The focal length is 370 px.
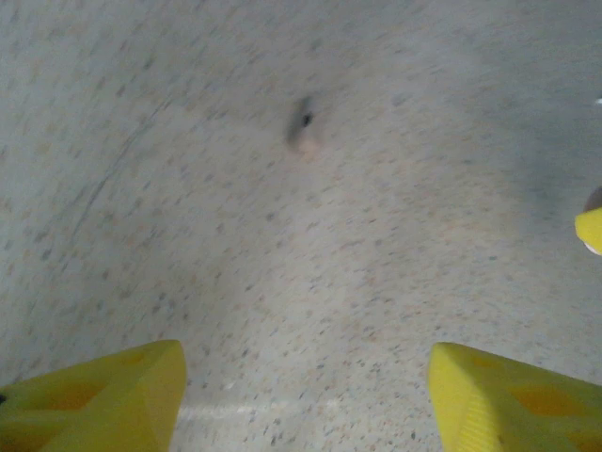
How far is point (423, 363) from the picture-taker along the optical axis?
24.6 cm

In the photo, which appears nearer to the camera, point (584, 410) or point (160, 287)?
point (584, 410)

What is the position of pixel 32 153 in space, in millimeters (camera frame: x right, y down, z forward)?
(-119, -32, 160)

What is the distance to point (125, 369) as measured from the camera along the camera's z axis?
7.4cm

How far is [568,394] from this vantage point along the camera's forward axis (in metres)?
0.064

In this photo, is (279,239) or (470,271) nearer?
(279,239)

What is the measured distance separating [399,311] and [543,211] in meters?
0.161

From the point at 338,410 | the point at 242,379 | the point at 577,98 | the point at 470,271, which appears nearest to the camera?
the point at 242,379

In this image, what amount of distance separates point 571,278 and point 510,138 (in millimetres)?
135

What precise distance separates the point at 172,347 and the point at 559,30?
0.384 meters

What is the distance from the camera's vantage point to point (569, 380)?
6.7 cm

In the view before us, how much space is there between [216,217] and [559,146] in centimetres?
29.2

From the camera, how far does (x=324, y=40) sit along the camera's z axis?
217 mm

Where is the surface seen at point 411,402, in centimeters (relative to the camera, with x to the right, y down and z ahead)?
(7.4, 11.8, 24.2)

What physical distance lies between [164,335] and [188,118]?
4.34 inches

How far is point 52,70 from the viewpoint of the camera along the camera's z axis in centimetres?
16.3

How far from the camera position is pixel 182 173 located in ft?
0.607

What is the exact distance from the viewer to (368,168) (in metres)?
0.229

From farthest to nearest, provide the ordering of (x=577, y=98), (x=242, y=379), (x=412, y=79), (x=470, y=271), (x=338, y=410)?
(x=577, y=98)
(x=470, y=271)
(x=412, y=79)
(x=338, y=410)
(x=242, y=379)

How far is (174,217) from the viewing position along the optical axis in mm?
184

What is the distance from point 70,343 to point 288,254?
11.3cm

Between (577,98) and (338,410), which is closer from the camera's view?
(338,410)

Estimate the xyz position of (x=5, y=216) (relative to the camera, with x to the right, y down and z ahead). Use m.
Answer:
(-0.127, -0.004, 0.156)
